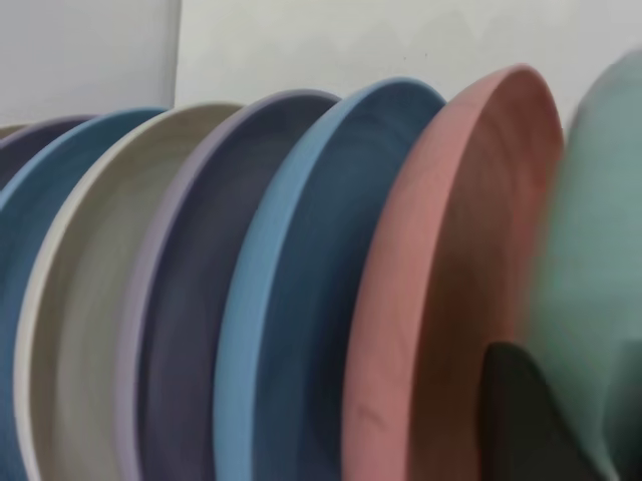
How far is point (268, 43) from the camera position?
40.5 cm

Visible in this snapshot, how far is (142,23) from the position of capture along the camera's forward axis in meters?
0.45

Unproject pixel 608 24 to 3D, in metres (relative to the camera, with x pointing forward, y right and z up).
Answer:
(0.314, 0.142, 0.113)

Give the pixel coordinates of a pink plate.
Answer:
[441,291]

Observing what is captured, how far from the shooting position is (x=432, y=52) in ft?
1.16

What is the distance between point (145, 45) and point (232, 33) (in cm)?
7.4

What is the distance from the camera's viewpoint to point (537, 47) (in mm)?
329

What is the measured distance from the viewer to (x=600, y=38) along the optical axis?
1.033 feet

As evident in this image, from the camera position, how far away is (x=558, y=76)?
32.2 cm

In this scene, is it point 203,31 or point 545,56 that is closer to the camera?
point 545,56

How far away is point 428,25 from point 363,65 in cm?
4.4

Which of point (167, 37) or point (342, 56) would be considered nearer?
point (342, 56)

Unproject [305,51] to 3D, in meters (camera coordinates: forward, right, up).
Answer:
(0.392, -0.014, 0.125)

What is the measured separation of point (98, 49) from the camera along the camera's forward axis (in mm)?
429

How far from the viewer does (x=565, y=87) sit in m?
0.32

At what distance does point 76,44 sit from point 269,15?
132 millimetres

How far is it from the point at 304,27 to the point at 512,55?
0.13m
